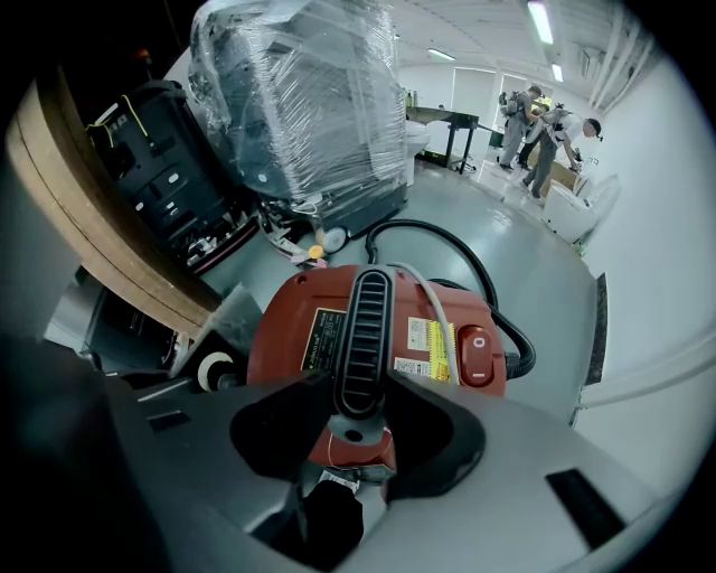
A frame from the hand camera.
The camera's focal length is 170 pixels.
<question>the depth at the black ribbed handle at pixel 360,326?</question>
<answer>About 11 cm.</answer>
<question>Give me the range from the camera to the spot at 314,213.</question>
<answer>About 58 cm.</answer>
<question>I need to know which of the spot at 503,322 and the spot at 476,150 is farther from the camera.</question>
<answer>The spot at 476,150.</answer>
<question>The spot at 471,279: less than 40 cm from camera? (yes/no)</question>
<answer>No.</answer>
